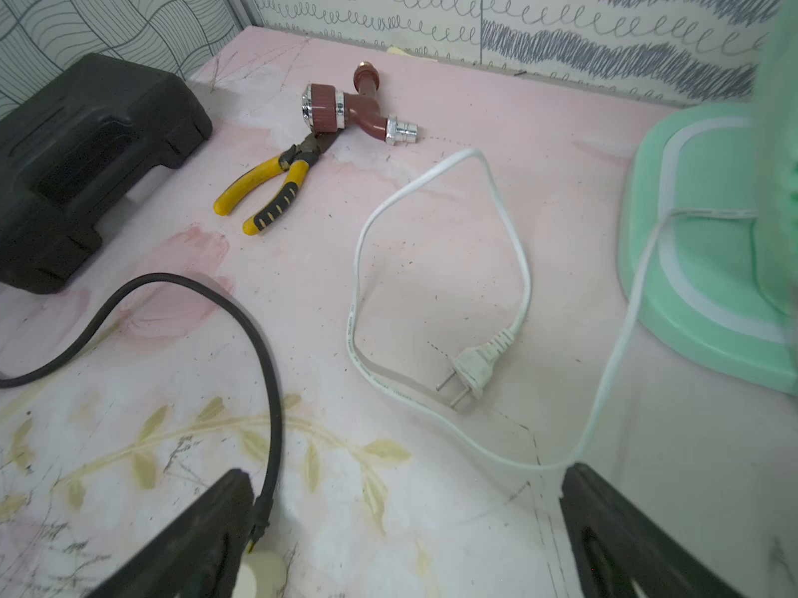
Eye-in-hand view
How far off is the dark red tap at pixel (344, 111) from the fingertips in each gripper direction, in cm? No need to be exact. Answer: 6 centimeters left, 9 centimeters up, 30 centimeters forward
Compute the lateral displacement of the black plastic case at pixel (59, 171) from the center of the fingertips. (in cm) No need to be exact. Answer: 32 centimeters left
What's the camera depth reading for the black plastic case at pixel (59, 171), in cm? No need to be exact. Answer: 31 centimeters
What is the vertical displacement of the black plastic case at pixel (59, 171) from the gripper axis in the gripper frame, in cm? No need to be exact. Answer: 4 centimeters up
